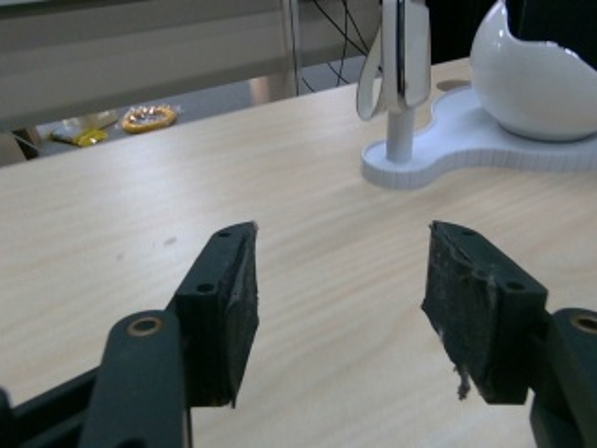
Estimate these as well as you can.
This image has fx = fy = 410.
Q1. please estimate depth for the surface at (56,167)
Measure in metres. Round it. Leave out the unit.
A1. 0.35

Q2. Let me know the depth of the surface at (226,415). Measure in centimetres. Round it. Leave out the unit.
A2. 17

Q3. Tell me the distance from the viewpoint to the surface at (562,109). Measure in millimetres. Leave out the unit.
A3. 279

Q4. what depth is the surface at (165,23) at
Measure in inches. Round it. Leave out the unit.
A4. 48

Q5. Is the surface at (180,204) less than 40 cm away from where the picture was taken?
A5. yes

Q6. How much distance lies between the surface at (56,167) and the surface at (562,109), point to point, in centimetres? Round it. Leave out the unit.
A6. 40

